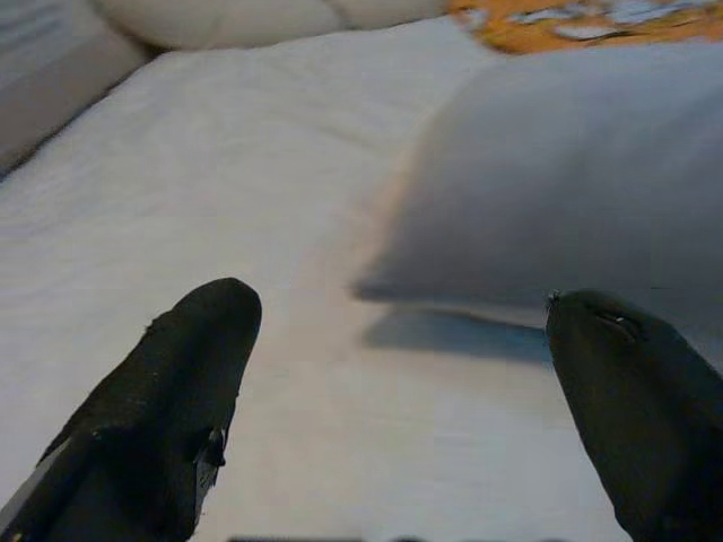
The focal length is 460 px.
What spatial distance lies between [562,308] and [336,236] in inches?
12.75

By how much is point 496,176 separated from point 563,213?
1.53 inches

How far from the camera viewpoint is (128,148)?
0.61 meters

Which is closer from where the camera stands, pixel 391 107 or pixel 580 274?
pixel 580 274

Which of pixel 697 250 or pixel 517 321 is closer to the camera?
pixel 697 250

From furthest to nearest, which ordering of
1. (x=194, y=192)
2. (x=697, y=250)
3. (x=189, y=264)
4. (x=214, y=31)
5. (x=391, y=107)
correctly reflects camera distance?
(x=214, y=31)
(x=391, y=107)
(x=194, y=192)
(x=189, y=264)
(x=697, y=250)

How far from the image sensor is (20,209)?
50.9 centimetres

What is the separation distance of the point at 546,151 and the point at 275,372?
0.681 ft

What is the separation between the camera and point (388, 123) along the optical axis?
0.59 metres

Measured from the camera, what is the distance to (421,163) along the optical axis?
0.28m

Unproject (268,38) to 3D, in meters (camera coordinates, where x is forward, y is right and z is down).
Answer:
(0.949, -0.203, -0.483)

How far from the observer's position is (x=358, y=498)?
0.777 feet

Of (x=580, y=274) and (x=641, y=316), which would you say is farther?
(x=580, y=274)

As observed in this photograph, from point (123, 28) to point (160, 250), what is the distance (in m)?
0.76

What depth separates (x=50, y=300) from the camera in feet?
1.25

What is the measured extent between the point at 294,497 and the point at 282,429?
0.04m

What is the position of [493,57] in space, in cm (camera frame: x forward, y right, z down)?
(76.0, 20.8, -35.6)

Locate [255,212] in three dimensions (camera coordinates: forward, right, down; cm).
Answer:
(45.6, -10.9, -5.9)

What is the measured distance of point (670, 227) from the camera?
0.681ft

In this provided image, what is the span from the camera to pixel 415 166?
286mm

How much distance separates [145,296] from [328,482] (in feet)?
0.73

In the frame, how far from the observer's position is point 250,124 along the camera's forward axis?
0.64 m

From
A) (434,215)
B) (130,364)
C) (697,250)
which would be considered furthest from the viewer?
(434,215)
